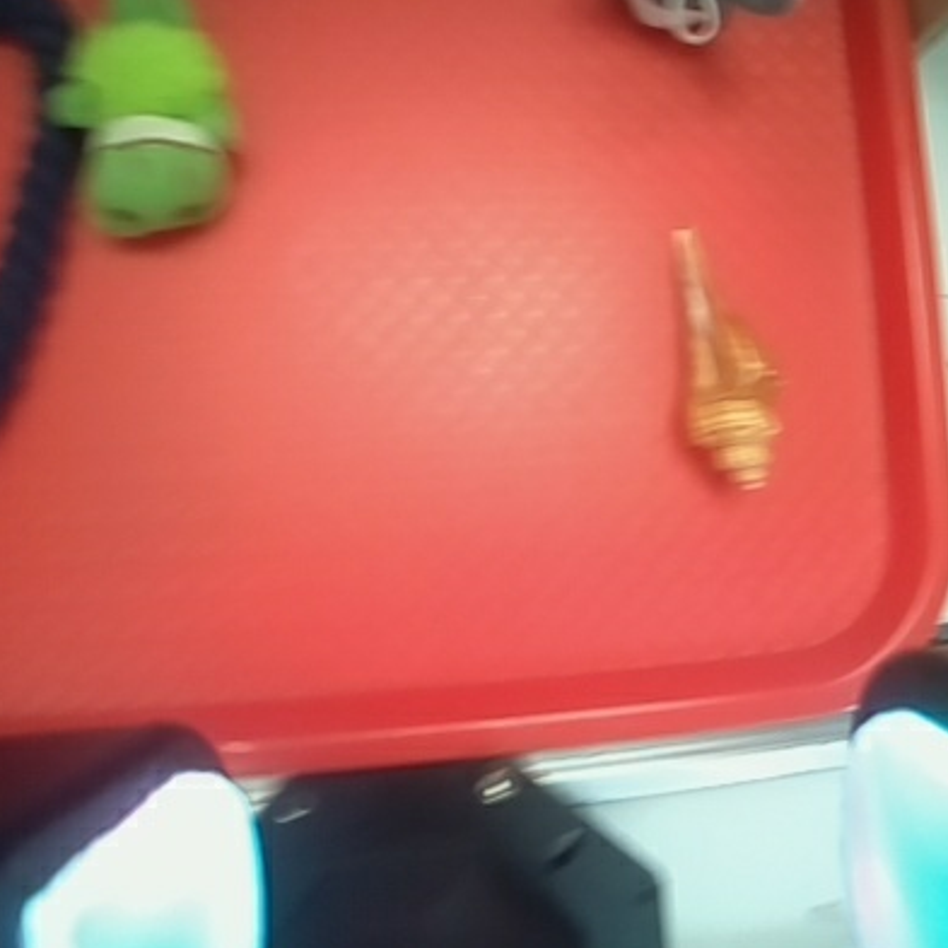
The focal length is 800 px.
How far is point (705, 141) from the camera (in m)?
0.268
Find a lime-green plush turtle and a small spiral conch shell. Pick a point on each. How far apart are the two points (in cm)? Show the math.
Lime-green plush turtle: at (148, 90), depth ≈ 22.8 cm
Small spiral conch shell: at (732, 379), depth ≈ 25.0 cm
Difference across the image ≈ 19.5 cm
Depth difference = 25.0 − 22.8 = 2.2 cm
Distance = √(difference across the image² + depth difference²) = √(19.5² + 2.2²) = 19.6 cm
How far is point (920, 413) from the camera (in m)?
0.264
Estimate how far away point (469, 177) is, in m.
0.257
